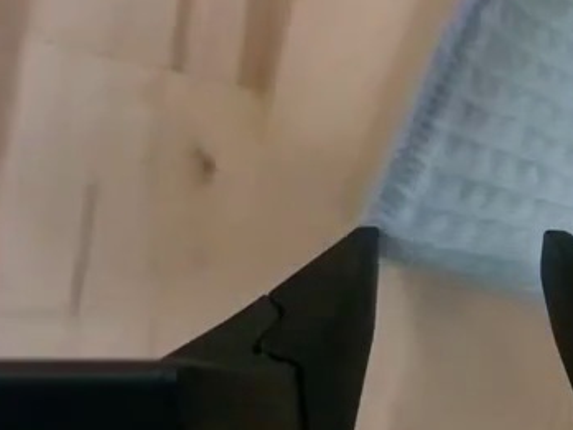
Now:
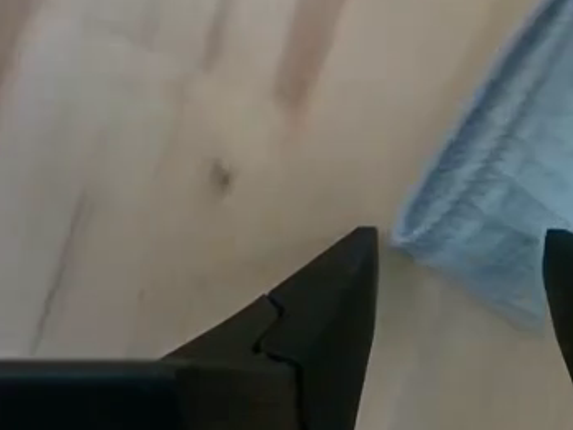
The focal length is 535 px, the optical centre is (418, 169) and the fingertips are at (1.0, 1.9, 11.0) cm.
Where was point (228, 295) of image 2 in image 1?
[230, 280]
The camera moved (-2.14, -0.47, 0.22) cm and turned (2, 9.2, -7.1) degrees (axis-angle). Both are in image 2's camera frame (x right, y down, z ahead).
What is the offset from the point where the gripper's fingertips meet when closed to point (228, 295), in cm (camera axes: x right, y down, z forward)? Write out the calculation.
Match in image 1: (230, 280)
Lens distortion: small
Corrected for the turn = (230, 280) rotated by (-2, -9.2, 7.1) degrees = (110, 277)
Parallax in x = 110 - 228 = -118 px
Pixels from centre = 110 - 418 = -308 px
Depth = (focal length * move right - pixels from centre * move ahead) / parallax = (535 * (-2.14) - (-308) * 0.22) / (-118) = (-1144.9 - (-67.76)) / (-118) = -1077.14 / (-118) = 9.1 cm
Right of the camera = (x - centre x) * depth / focal length = (228 - 418) * 9.1 / 535 = -3.2 cm
Down from the camera = (y - centre y) * depth / focal length = (295 - 169) * 9.1 / 535 = 2.1 cm
From the fingertips = (right, down, depth) - fingertips = (-3.2, 2.1, 9.1) - (1.0, 1.9, 11.0) = (-4.2, 0.2, -1.9) cm
Between the fingers? maybe
